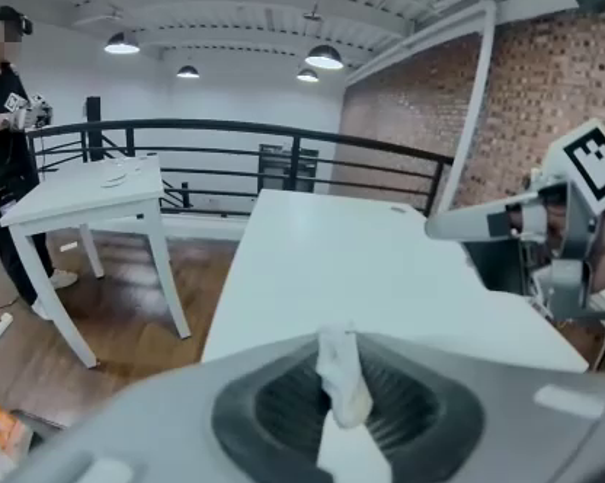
1. Report the depth value at the spot at pixel [153, 90]. Tell me briefly.
The spot at pixel [153, 90] sits about 4.24 m away.
2. Report the depth value at the spot at pixel [153, 335]. Tell me briefly.
The spot at pixel [153, 335] sits about 1.00 m away.
3. Report the depth value at the tabletop at [349, 269]. Tell me briefly.
The tabletop at [349, 269] sits about 0.41 m away.
4. Report the depth value at the spot at pixel [242, 112]. Tell me briefly.
The spot at pixel [242, 112] sits about 4.99 m away.
5. Report the depth value at the spot at pixel [381, 134]. Tell me briefly.
The spot at pixel [381, 134] sits about 3.29 m away.
6. Report the depth value at the spot at pixel [421, 90]. Tell me briefly.
The spot at pixel [421, 90] sits about 2.17 m away.
7. Determine whether the spot at pixel [175, 335] is positioned at a distance of less than 2.4 m from the camera. Yes or no?
yes
